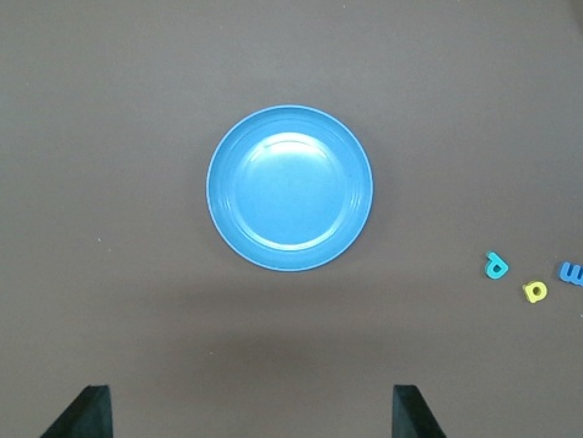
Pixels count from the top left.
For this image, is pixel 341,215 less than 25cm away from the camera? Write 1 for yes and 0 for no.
0
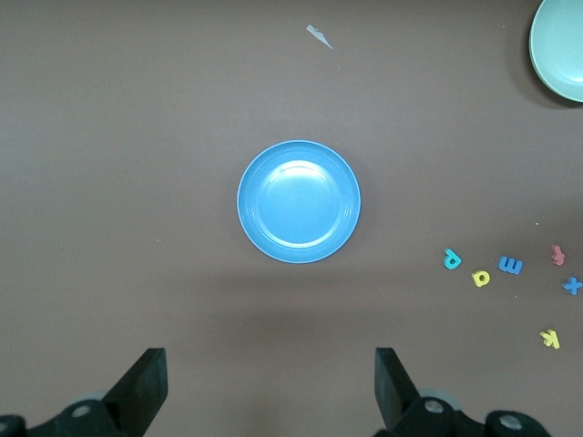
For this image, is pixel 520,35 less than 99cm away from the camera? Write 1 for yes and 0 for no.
1
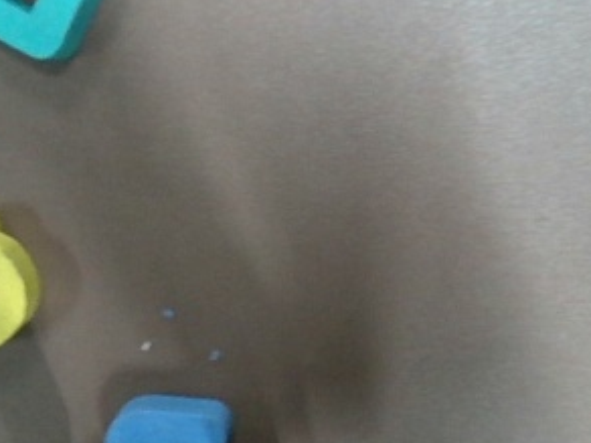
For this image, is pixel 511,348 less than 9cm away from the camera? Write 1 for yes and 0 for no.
0
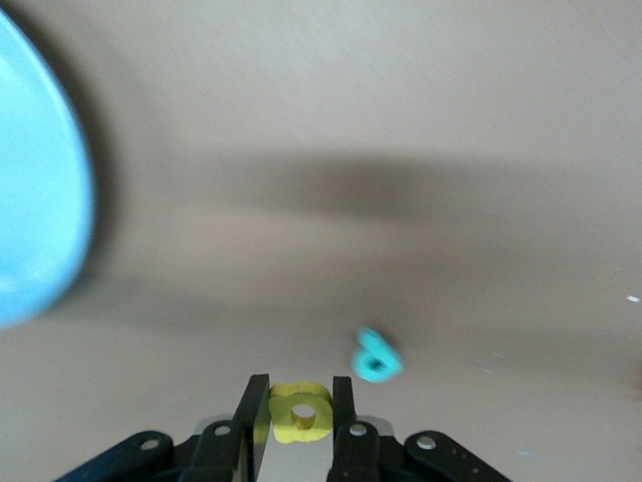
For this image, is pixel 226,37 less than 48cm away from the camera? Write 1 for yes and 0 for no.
1
